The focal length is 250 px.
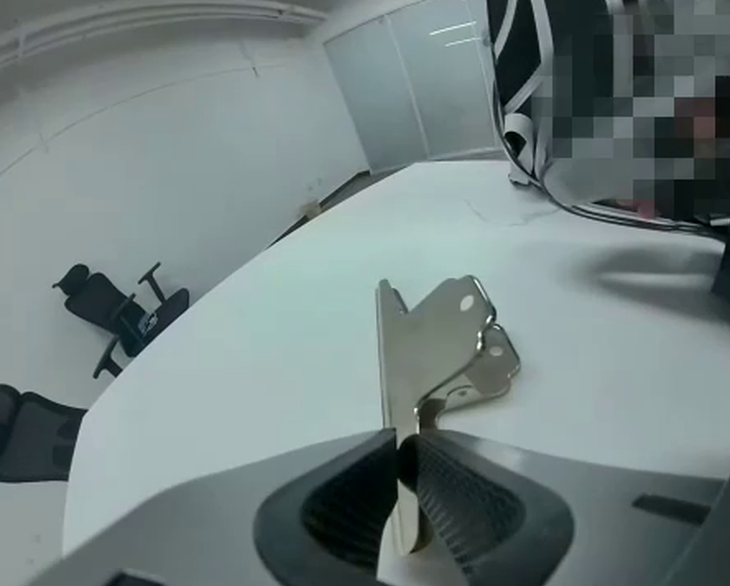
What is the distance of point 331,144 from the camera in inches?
151.11

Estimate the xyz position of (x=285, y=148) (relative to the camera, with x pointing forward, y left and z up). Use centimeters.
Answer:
(312.8, 111.2, 194.1)

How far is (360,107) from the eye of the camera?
12.203 ft

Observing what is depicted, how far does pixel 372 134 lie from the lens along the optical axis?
3.931m

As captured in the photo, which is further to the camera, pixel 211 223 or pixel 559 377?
pixel 211 223

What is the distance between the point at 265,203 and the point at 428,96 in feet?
9.070

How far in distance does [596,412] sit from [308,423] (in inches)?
6.45

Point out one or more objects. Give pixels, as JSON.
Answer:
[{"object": "clip", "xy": [439, 349]}]

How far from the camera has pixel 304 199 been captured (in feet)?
11.342

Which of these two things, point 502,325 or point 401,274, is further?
point 401,274

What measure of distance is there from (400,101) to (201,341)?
4.370 metres

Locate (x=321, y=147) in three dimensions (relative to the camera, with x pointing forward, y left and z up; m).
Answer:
(3.675, 0.730, 2.289)

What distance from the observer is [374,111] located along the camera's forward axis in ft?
11.996

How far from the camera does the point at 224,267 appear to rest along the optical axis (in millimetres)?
2498

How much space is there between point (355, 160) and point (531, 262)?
15.885ft

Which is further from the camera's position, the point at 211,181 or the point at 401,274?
the point at 211,181

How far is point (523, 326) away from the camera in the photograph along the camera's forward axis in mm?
133

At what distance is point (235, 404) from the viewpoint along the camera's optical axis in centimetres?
18.8
